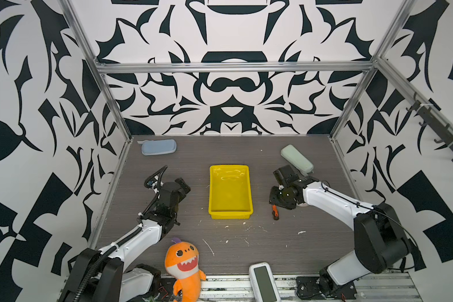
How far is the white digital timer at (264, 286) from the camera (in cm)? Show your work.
Actual span ~ 8.0 cm
Opposite edges: (253, 289), (276, 282)
Span in pixels = sqrt((276 - 253)**2 + (289 - 282)**2) = 24 px
Focal length ~ 220 px
Depth = focal length * actual span / span in pixels = 220 * 8.0 / 24 = 73.3 cm
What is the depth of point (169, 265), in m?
0.735
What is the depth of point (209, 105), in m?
1.135
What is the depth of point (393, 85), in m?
0.821
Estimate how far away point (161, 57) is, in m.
0.937
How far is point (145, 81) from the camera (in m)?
1.019
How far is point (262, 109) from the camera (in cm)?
115.0
